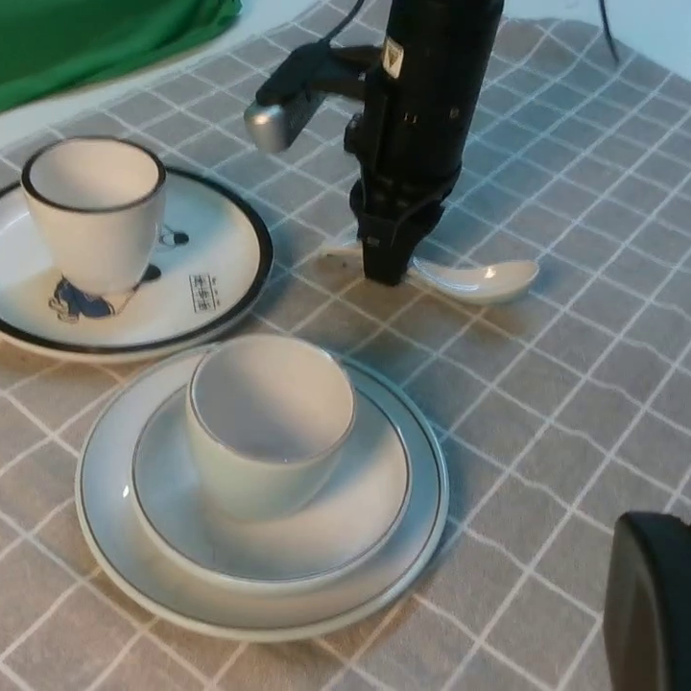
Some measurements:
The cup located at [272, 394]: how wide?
6.9 centimeters
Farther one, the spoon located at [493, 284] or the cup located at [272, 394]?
the spoon
